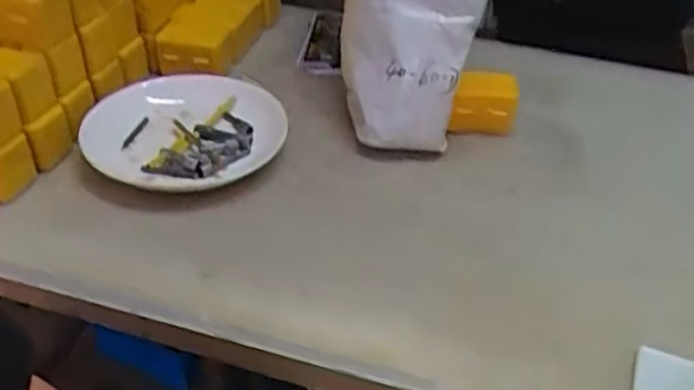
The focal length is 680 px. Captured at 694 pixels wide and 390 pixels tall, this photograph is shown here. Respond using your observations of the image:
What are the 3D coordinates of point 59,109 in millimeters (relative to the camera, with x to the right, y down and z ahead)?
(-283, -84, 682)

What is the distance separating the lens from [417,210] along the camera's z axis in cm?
69.1

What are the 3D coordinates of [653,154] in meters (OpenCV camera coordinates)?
(0.356, -0.047, 0.789)

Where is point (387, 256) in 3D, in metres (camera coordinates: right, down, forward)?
(0.039, 0.059, 0.655)

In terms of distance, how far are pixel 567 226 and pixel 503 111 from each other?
136 mm

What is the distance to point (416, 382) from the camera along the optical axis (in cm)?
50.3

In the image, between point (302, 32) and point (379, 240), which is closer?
point (379, 240)

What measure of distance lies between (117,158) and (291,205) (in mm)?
178

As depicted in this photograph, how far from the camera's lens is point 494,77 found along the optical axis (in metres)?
0.68

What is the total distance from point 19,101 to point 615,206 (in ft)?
1.91

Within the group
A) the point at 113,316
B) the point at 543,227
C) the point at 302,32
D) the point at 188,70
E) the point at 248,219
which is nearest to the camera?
the point at 113,316

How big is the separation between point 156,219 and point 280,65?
26.6cm

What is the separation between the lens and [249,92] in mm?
743

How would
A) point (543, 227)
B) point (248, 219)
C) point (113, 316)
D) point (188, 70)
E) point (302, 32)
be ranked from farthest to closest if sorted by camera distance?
1. point (302, 32)
2. point (188, 70)
3. point (543, 227)
4. point (248, 219)
5. point (113, 316)

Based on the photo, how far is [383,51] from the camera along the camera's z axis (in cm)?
66.4

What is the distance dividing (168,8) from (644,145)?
59.6cm

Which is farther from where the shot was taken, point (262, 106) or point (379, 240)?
point (262, 106)

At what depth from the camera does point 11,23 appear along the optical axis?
2.047 ft

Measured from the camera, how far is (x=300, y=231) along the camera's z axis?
71.6 cm

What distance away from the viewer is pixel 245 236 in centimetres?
60.9

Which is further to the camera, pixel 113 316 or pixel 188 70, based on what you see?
pixel 188 70

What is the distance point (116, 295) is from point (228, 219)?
12.0 centimetres

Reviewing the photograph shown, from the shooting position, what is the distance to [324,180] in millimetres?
691
